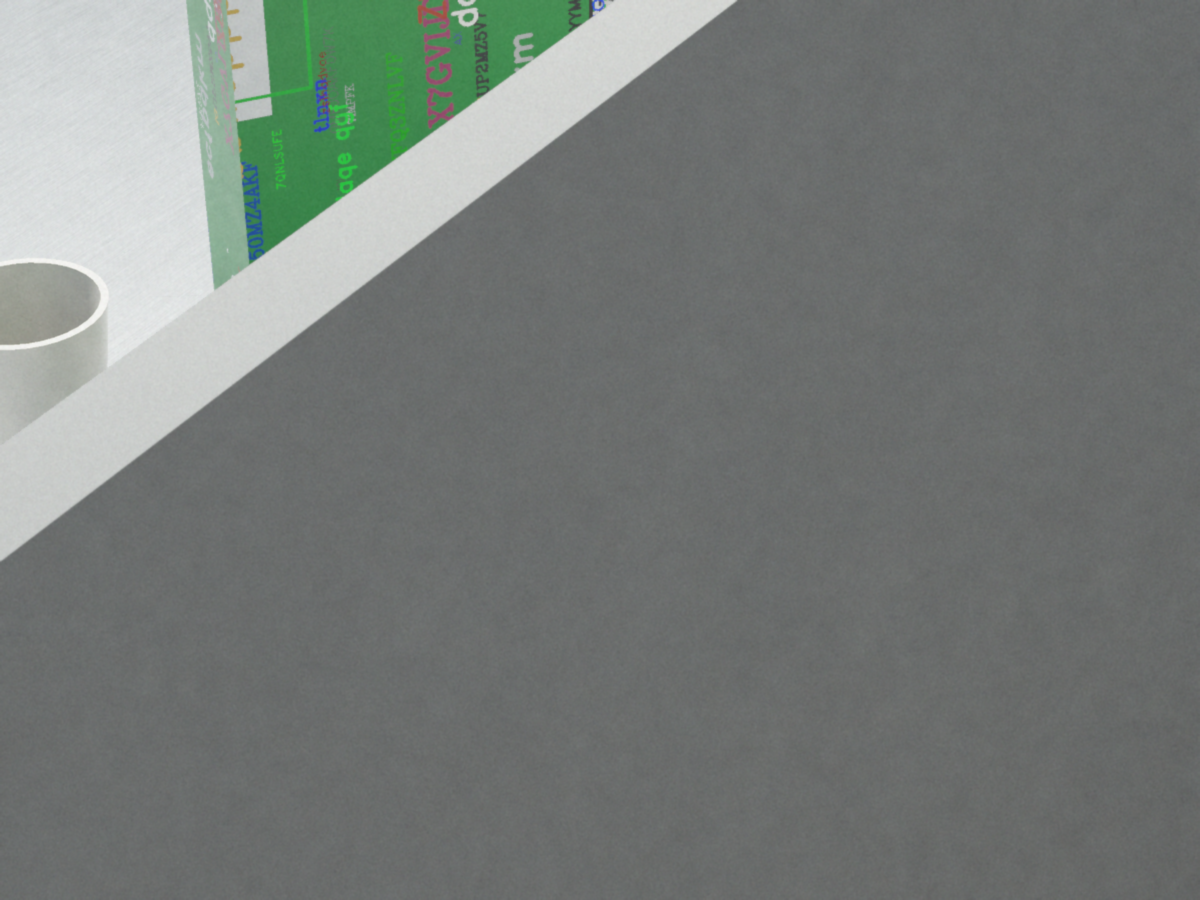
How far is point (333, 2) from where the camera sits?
3.195 ft

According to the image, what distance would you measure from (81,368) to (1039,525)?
0.517 meters

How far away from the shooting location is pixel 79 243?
1.480 m

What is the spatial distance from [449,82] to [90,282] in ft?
1.034

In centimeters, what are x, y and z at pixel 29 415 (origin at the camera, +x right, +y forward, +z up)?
(-22.5, 125.0, 1.4)

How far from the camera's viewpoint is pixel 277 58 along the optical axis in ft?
3.204

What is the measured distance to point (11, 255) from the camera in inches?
57.94

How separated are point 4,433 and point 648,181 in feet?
2.311

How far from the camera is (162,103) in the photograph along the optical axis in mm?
1595

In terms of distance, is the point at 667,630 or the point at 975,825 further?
the point at 975,825

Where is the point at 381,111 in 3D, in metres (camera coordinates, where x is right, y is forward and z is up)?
(-0.069, 1.000, 0.107)

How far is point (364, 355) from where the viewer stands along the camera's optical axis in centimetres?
52.8

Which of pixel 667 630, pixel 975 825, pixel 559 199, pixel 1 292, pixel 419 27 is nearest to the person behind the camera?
pixel 559 199

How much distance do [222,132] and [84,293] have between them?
29.0 centimetres

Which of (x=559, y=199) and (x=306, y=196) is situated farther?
(x=306, y=196)

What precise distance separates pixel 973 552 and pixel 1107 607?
0.124 m

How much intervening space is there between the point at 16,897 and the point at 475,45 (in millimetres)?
552

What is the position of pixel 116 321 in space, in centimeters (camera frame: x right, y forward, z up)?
(-21.7, 142.2, 5.8)

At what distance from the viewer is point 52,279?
128.5 cm

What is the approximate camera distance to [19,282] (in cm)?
128.6

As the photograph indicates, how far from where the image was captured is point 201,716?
517 mm

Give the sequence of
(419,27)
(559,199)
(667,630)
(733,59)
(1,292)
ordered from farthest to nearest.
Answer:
1. (1,292)
2. (419,27)
3. (667,630)
4. (733,59)
5. (559,199)

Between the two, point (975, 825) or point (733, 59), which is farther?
point (975, 825)
